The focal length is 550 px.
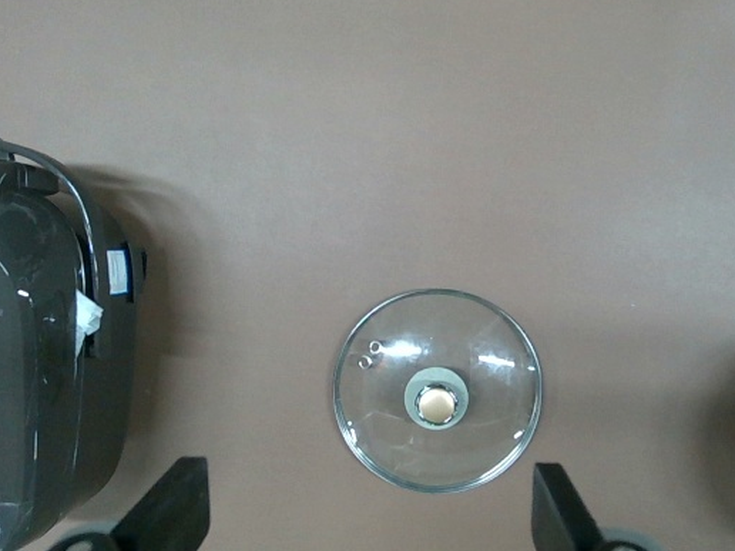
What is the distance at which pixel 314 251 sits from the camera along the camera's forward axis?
2.111ft

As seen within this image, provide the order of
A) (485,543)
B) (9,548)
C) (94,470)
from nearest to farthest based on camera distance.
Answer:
(9,548)
(94,470)
(485,543)

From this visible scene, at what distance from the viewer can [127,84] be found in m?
0.656

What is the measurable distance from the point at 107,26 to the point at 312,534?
2.097ft

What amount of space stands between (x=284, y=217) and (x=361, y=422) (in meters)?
0.253

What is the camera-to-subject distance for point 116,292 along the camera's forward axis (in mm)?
567

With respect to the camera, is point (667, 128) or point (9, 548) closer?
point (9, 548)

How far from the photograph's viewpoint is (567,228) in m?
0.615

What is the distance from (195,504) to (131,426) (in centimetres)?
58.8

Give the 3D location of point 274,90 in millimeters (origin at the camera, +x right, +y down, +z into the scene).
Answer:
(-105, -211, 641)

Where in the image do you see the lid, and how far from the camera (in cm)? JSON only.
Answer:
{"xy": [438, 389], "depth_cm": 57.8}

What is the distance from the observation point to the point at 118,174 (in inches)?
26.03

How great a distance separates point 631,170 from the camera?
1.989 feet

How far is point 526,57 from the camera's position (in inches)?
24.15

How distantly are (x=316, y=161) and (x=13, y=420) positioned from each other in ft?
1.257

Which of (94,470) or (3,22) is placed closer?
(94,470)

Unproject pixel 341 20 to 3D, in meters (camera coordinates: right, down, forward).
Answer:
(-0.029, -0.289, 0.632)

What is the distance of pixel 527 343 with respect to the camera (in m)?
0.619
